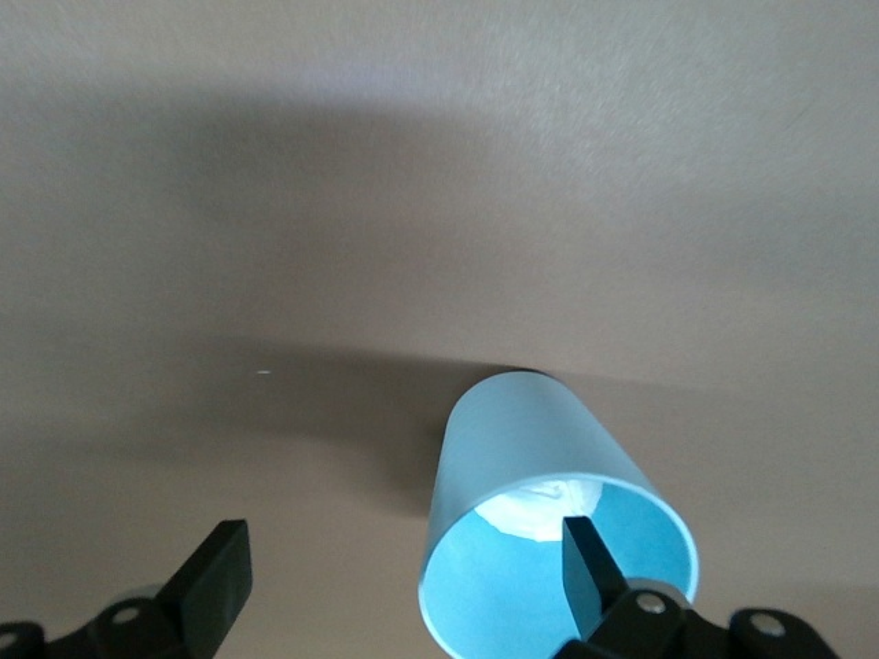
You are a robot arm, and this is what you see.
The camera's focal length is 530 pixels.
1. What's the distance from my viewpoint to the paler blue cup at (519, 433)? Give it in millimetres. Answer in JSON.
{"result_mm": 158}
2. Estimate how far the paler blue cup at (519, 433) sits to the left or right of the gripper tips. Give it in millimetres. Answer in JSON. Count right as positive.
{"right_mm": 34}
